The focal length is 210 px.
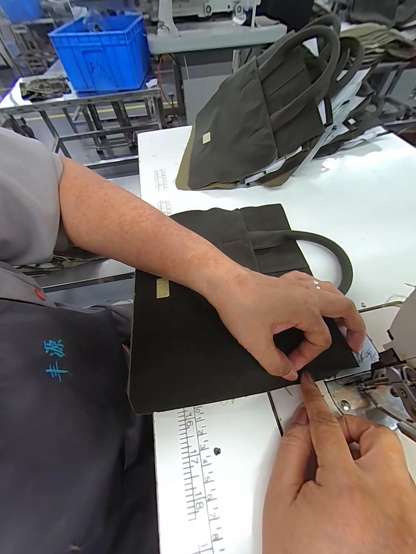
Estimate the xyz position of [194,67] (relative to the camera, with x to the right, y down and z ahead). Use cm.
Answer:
(-8.4, -131.5, 129.0)

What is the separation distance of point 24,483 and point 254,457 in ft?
0.511

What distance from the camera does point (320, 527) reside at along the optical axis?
109mm

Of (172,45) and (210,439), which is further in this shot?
(172,45)

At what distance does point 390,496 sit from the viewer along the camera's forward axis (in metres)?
0.117

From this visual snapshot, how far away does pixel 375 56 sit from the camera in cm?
116.1

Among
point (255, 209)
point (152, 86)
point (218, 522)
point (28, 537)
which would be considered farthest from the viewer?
point (152, 86)

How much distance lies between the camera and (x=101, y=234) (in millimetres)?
210

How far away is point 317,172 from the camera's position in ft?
1.227

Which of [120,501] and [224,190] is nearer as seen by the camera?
[120,501]

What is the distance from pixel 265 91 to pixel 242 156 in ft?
0.393

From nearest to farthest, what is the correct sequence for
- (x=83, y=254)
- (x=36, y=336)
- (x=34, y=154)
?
(x=36, y=336) < (x=34, y=154) < (x=83, y=254)

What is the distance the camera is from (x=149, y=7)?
124.0 centimetres

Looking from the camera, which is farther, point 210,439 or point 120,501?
point 120,501

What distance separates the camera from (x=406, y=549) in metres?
0.104

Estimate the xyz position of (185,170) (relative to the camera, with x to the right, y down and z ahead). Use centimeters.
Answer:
(-4.4, -20.6, 39.6)

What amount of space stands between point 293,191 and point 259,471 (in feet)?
1.190

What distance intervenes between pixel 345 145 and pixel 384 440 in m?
0.479

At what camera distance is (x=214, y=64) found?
132.0cm

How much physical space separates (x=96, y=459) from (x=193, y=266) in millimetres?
180

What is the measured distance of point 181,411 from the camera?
0.605ft

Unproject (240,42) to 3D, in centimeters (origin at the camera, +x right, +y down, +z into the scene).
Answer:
(19.2, -137.5, 120.2)

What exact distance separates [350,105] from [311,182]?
0.373 feet
